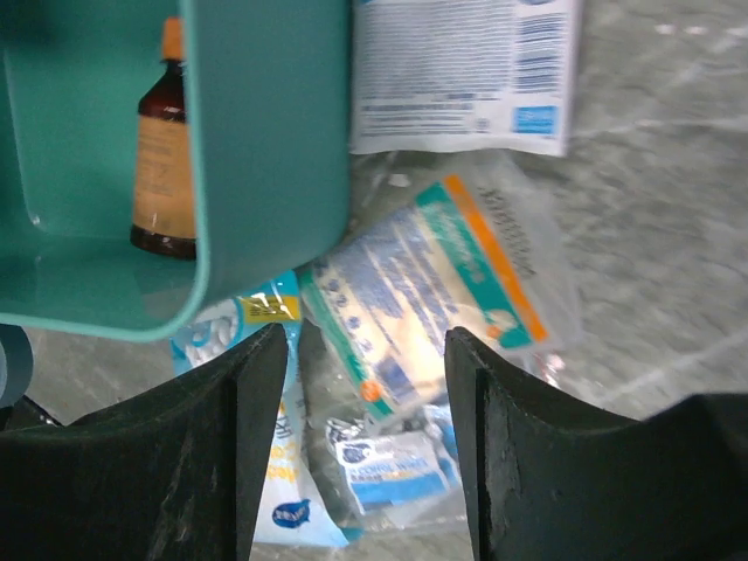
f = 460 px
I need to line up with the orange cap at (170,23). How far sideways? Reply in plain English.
The off-center distance of the orange cap at (170,23) from the gripper centerline is 8.4cm to the left.
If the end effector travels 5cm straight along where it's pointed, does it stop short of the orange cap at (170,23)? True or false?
True.
